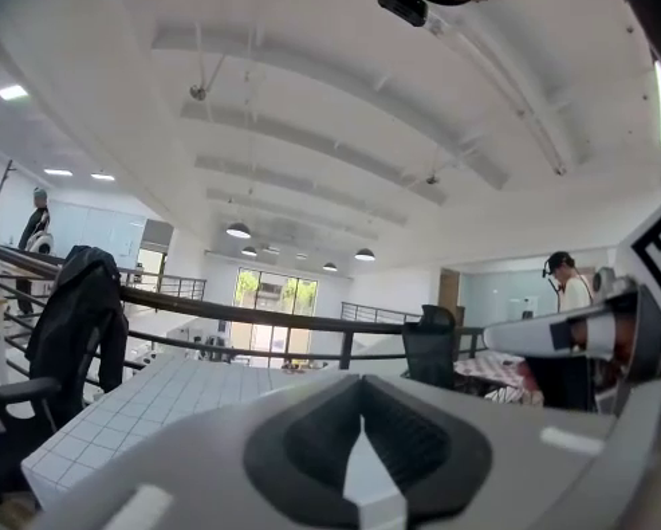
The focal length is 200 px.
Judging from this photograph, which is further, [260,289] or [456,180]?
[260,289]

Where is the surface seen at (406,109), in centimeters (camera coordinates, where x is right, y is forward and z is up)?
(91.4, 210.5, 200.5)

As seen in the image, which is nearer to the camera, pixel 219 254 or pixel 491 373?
pixel 491 373

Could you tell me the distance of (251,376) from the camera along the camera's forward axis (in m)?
0.772

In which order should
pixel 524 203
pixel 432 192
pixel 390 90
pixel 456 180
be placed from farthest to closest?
1. pixel 432 192
2. pixel 456 180
3. pixel 524 203
4. pixel 390 90

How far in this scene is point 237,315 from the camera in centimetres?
95.4

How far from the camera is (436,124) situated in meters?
2.229

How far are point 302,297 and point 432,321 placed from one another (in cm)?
469.4

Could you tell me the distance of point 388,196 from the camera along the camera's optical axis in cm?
421.7

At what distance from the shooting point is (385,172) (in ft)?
11.369

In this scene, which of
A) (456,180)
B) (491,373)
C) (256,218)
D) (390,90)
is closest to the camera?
(491,373)

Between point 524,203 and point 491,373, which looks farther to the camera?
point 524,203

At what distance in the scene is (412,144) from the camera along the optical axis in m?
2.701

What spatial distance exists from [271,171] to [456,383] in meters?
4.545

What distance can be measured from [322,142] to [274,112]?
2.961 feet

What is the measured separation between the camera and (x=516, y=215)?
251.5 cm

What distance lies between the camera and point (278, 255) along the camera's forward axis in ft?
19.249

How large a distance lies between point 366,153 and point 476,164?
71.60 inches

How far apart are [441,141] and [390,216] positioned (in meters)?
2.569

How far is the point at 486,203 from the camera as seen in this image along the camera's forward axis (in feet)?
10.304

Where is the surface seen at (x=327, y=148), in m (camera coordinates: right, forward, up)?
(-0.078, 3.131, 1.944)

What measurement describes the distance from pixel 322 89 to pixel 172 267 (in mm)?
4651

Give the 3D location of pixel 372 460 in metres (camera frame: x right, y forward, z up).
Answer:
(0.086, 0.359, -0.472)
